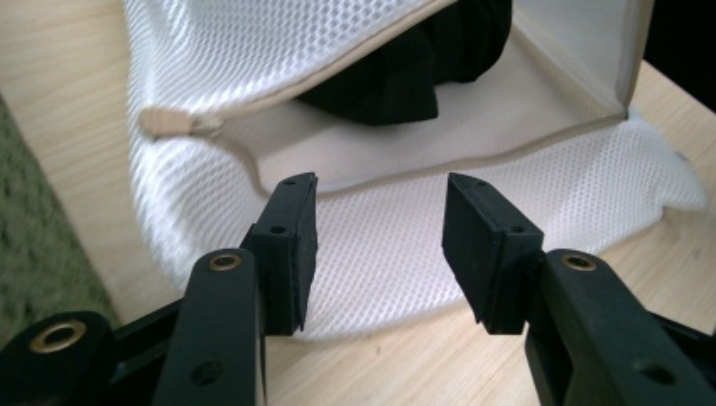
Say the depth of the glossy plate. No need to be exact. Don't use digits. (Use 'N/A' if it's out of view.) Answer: N/A
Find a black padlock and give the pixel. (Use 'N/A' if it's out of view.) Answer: N/A
Under 4 inches from the camera, the black cloth? (Use 'N/A' if it's out of view.) Answer: no
Between point <596, 56> and point <301, 364>, what's the distance? No need to be exact. Don't use digits. Answer: thirteen inches
